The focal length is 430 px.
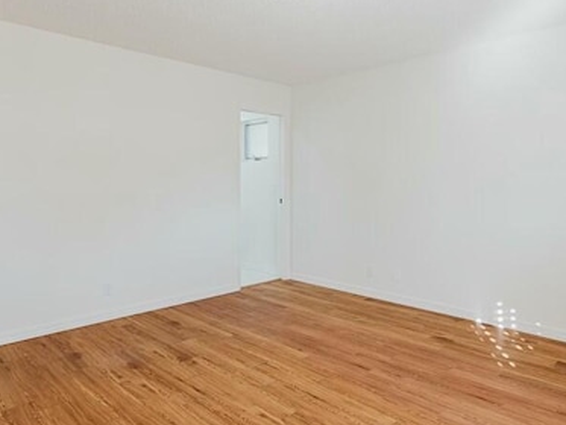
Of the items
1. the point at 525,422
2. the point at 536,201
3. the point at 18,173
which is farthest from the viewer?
the point at 536,201

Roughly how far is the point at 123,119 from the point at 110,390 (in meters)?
2.40

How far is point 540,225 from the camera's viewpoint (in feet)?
13.0

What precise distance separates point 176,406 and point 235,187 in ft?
9.52

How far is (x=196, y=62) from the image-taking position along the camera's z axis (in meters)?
4.45

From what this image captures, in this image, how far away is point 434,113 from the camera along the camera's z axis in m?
4.49

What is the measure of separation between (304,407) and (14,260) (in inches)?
97.3

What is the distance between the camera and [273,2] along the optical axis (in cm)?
297

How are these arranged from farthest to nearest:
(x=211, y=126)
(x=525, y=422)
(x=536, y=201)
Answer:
(x=211, y=126)
(x=536, y=201)
(x=525, y=422)

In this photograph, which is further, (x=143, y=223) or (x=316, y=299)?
(x=316, y=299)

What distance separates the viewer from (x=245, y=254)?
21.7 ft

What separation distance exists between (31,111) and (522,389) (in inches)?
159

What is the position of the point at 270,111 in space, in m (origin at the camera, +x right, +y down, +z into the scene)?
(-0.18, -1.30, 5.48)

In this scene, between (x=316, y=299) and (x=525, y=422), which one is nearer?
(x=525, y=422)

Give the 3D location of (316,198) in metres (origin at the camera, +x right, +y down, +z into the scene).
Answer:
(0.39, -0.20, 5.50)

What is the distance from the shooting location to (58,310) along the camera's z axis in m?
3.56

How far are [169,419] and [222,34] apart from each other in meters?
2.92

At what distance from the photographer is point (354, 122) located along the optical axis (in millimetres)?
5093

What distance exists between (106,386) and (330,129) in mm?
3758

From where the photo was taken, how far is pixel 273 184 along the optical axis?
5940mm

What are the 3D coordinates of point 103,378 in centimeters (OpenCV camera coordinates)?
(-119, 109, 280)

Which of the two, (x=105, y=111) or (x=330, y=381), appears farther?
(x=105, y=111)

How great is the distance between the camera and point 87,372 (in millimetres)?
2876
